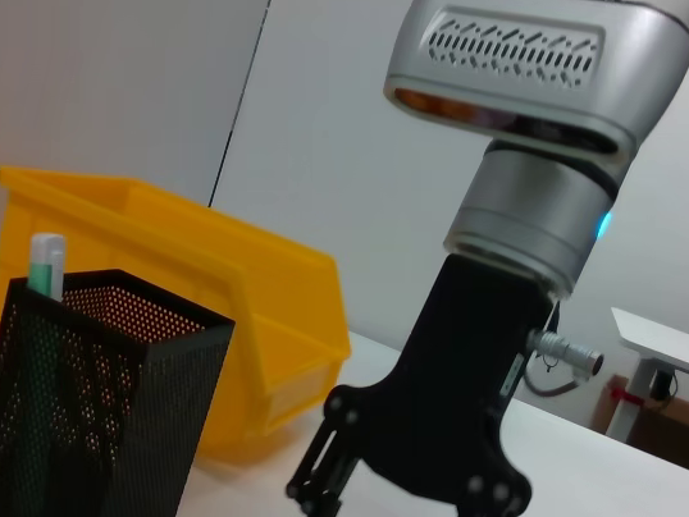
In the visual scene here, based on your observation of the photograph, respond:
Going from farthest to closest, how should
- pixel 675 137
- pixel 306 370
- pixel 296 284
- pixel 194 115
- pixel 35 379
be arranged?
pixel 675 137, pixel 194 115, pixel 296 284, pixel 306 370, pixel 35 379

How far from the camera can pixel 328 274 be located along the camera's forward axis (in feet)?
1.812

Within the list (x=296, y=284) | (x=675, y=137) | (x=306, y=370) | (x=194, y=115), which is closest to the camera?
(x=306, y=370)

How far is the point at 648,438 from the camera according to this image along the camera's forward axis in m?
2.298

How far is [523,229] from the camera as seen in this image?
30.8 centimetres

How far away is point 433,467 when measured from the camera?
0.310m

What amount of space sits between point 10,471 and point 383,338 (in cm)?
57.8

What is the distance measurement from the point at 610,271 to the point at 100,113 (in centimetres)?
230.4

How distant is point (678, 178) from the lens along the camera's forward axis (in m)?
2.588

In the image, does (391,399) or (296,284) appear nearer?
(391,399)

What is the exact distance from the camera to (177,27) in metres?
0.708

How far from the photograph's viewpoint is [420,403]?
316mm

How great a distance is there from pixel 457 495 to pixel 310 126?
2.006ft

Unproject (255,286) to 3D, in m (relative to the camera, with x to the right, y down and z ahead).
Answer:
(-0.065, 0.020, 0.570)

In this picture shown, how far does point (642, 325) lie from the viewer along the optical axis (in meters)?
2.205

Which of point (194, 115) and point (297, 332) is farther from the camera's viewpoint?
point (194, 115)

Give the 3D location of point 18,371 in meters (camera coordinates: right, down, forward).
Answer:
(-0.135, 0.047, 0.320)

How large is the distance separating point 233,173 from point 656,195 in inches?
81.31

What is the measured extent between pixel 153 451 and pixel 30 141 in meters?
0.339

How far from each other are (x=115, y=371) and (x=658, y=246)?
2574 millimetres

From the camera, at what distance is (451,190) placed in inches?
32.96

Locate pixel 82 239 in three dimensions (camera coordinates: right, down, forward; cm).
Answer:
(-15.8, -1.1, 47.0)

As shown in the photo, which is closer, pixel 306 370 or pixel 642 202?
pixel 306 370
